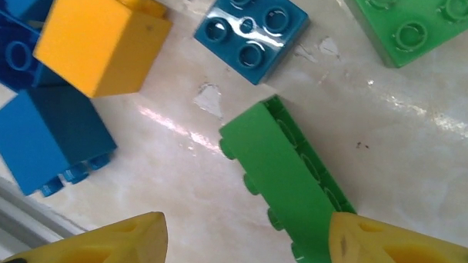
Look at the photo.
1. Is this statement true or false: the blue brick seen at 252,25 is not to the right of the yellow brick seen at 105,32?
False
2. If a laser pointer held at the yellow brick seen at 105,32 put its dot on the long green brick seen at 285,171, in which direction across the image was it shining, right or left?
Right
